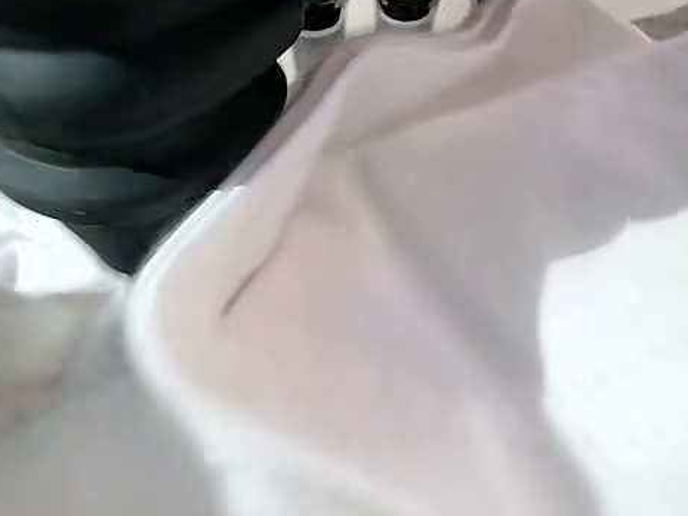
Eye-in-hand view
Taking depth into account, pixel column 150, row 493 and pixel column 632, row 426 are 8.4cm apart.
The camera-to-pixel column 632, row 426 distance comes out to 8.2cm.
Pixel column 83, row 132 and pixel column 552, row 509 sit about 8.8cm from each other.
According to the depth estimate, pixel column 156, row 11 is 4.2cm from the camera.
